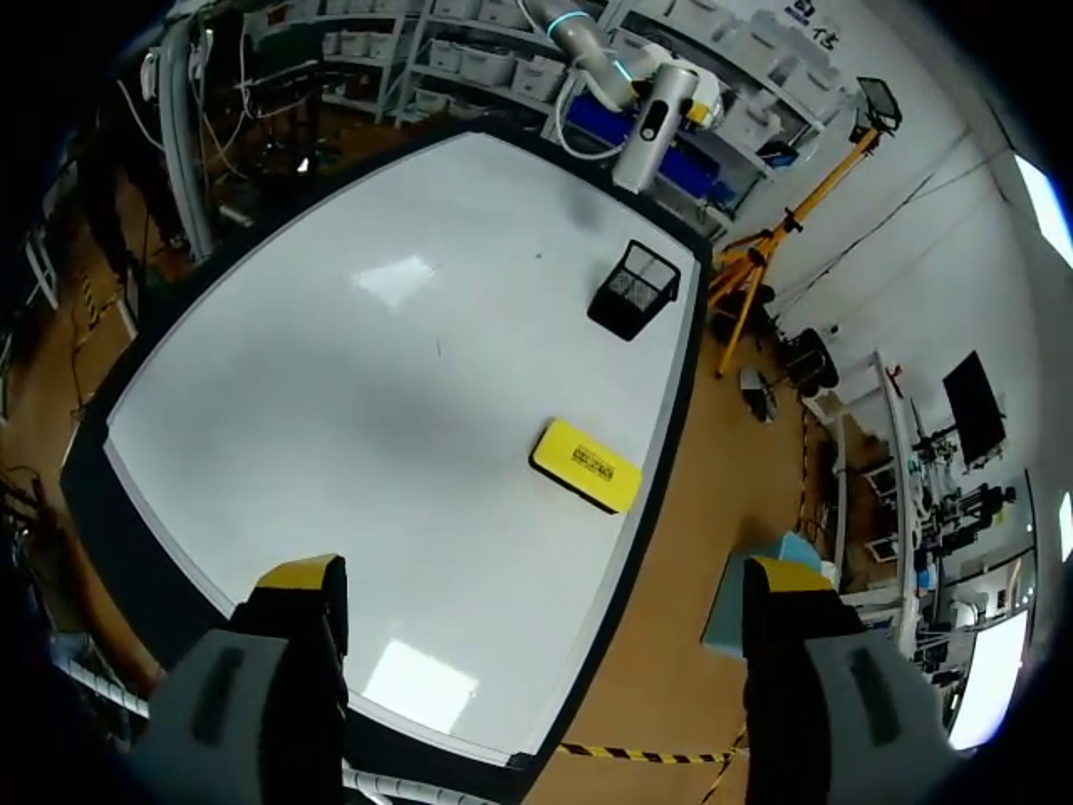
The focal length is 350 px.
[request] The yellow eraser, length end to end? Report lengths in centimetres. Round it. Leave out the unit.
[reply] 11
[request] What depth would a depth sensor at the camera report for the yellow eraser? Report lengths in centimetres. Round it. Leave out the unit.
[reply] 33
